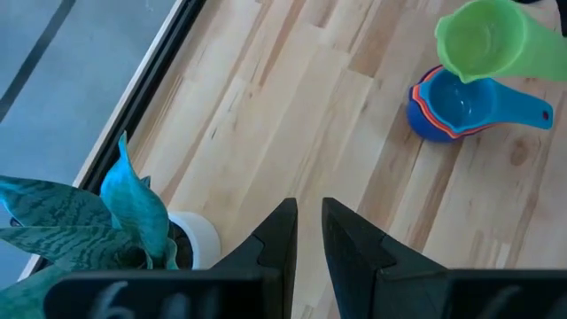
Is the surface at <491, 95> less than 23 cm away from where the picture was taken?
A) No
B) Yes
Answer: A
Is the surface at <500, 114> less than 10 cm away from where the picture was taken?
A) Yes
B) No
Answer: B
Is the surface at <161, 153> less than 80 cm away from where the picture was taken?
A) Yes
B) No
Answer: A
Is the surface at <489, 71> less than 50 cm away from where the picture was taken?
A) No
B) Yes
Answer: B
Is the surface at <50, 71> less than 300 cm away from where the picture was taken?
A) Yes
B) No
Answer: A
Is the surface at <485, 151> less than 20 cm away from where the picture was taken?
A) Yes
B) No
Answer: B
